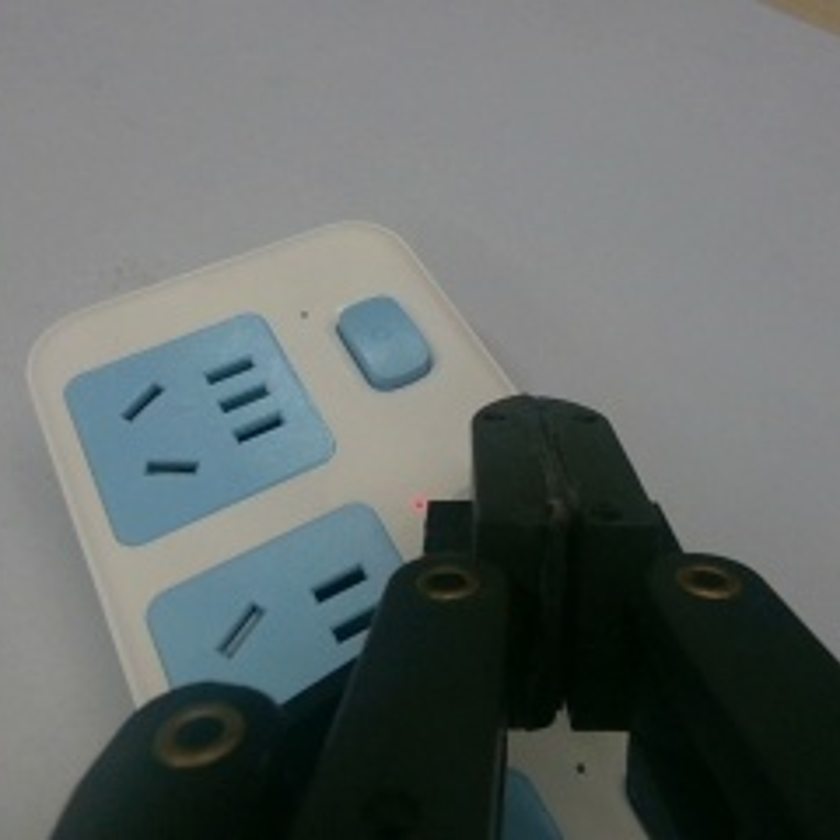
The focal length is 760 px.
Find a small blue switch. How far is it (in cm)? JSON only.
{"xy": [383, 341], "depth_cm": 12.9}
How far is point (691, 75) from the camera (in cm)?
23.5
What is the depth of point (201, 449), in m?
0.118
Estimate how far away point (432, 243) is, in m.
0.187
